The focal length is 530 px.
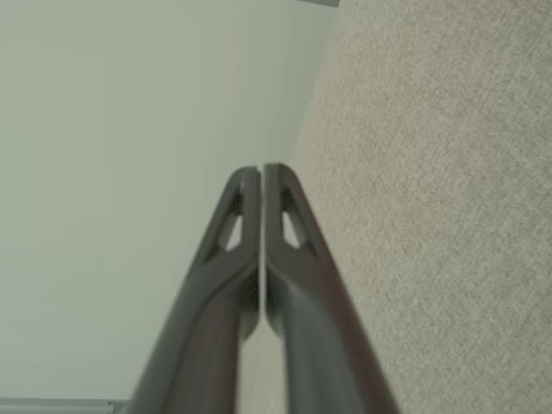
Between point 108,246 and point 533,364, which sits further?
point 108,246

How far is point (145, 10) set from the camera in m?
0.666

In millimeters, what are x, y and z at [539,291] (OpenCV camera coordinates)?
(86, 27, 182)

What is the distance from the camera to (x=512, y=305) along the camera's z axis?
0.193 meters

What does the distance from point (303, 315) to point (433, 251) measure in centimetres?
17.5

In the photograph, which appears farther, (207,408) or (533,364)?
(533,364)

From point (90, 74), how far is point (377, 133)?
21.38 inches

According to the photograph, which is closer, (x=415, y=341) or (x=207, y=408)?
(x=207, y=408)

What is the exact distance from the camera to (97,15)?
2.165 feet

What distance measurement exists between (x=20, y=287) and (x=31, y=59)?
457mm

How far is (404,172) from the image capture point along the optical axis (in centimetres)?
26.3

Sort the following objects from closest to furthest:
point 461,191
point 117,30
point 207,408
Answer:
point 207,408 < point 461,191 < point 117,30

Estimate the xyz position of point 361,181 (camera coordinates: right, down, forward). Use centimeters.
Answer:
(4.9, -1.5, 30.8)

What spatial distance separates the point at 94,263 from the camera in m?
0.942

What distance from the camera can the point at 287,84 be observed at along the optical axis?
76.3 centimetres

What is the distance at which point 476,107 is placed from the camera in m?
0.214

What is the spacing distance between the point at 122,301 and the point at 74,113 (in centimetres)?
41.4

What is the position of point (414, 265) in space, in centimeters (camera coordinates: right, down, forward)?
(6.3, 2.6, 25.1)

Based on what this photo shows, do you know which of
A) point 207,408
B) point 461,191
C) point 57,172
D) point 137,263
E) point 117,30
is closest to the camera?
point 207,408

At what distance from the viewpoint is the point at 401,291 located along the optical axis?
259 millimetres

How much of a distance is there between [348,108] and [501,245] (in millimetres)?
164

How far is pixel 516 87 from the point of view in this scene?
0.635ft

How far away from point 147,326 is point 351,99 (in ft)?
2.764
